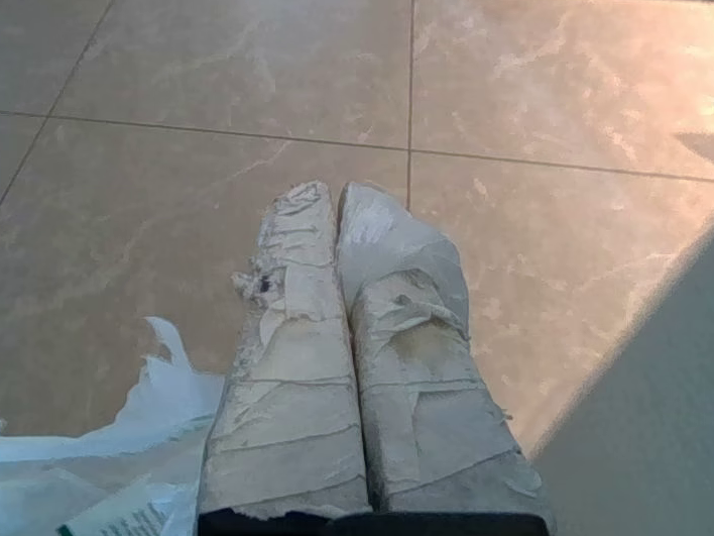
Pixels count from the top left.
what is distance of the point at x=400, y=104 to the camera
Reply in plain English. From the viewpoint of this photo, the point at x=400, y=104 is 1.169 m away.
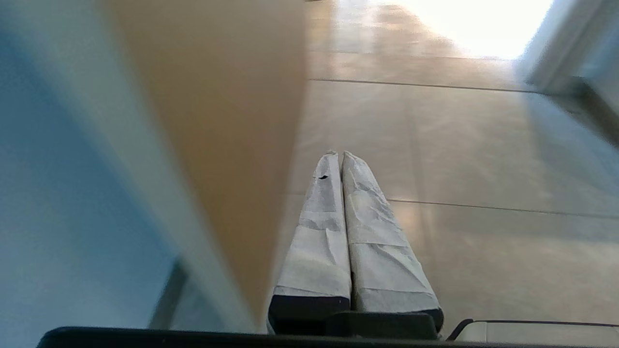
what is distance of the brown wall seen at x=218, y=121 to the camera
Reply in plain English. From the viewpoint of this photo, the brown wall seen at x=218, y=121 is 0.367 m away.
